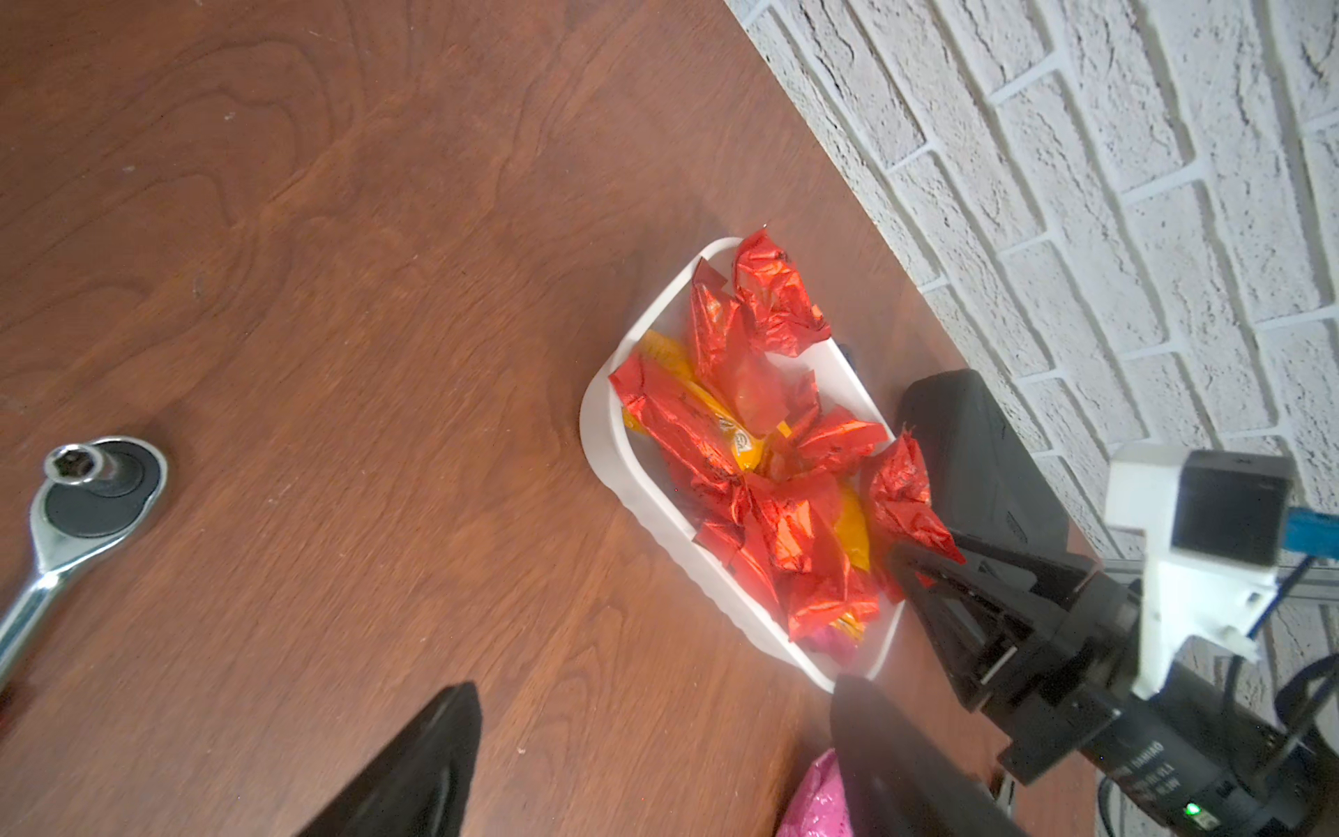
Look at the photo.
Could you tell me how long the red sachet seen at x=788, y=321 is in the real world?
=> My estimate is 6.9 centimetres.
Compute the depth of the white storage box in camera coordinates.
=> 21.1 centimetres, roughly.
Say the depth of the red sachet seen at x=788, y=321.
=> About 26.9 centimetres from the camera.
